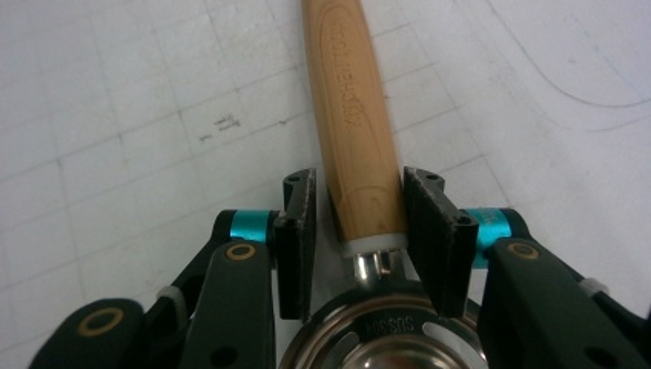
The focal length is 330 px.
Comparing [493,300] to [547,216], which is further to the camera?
[547,216]

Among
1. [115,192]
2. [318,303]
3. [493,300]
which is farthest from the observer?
[115,192]

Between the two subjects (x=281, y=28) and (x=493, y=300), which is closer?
(x=493, y=300)

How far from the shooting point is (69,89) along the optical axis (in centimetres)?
12.9

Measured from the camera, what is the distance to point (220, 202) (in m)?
0.114

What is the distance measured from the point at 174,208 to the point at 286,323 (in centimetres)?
5.6

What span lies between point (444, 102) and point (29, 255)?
15.4 cm

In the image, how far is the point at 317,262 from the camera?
0.103 meters

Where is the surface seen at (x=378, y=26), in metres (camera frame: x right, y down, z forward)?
(0.021, -0.061, 0.128)

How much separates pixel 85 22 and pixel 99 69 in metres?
0.025

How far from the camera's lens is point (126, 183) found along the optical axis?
11.8cm

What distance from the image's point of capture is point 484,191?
0.110 meters

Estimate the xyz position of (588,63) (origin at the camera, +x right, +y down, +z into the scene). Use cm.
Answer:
(9.5, -4.4, 11.9)

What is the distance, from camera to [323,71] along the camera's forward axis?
0.355ft

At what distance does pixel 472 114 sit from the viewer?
0.117 metres

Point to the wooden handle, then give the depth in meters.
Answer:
(353, 122), 0.101 meters

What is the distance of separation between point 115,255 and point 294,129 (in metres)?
0.074

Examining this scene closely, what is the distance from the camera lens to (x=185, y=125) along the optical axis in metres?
0.122
